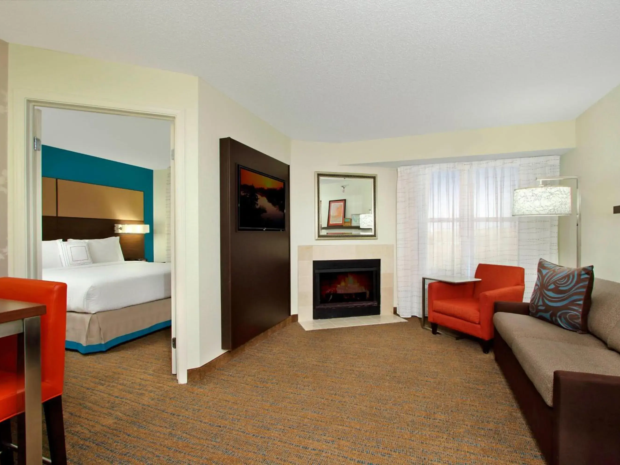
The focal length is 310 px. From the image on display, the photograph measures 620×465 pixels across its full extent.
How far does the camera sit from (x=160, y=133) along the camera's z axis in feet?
14.0

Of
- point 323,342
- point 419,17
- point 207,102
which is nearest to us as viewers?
point 419,17

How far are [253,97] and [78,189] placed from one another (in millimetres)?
3978

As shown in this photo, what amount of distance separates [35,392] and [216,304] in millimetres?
1613

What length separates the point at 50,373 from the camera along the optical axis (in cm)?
136

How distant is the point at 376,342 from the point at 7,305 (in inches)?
123

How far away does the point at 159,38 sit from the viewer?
6.81ft

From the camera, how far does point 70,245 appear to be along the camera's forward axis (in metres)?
4.57

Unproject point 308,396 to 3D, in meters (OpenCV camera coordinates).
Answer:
(-0.01, 1.21, 2.33)

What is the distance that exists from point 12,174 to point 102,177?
12.6 feet

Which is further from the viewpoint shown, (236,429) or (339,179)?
(339,179)

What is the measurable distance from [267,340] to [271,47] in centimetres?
286

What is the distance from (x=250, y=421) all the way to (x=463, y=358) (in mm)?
2112

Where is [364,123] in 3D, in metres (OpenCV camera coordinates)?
(0.63, -1.28, 3.67)

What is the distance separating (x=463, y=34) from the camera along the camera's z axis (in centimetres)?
201

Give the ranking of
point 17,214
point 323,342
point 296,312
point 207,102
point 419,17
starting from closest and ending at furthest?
point 419,17 → point 17,214 → point 207,102 → point 323,342 → point 296,312

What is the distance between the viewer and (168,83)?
2.53 m

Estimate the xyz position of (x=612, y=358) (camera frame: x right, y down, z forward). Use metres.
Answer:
(1.75, 0.73, 1.80)

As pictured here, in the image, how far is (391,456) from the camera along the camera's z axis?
1.69m

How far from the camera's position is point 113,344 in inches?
128

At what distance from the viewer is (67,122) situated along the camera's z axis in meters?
3.79

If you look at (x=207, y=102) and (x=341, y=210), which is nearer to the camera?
(x=207, y=102)

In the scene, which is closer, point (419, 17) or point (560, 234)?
point (419, 17)
